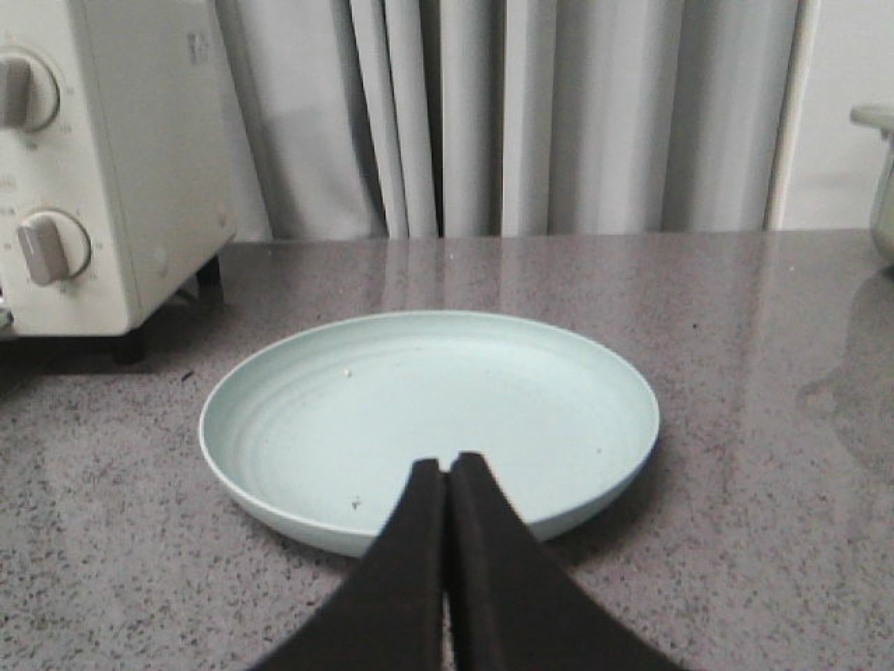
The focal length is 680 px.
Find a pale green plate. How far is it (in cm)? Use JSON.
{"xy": [418, 406], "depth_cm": 34.9}
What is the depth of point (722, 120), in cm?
67.4
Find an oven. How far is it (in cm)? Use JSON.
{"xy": [99, 169], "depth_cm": 34.8}
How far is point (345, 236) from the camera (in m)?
0.71
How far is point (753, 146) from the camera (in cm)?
67.7
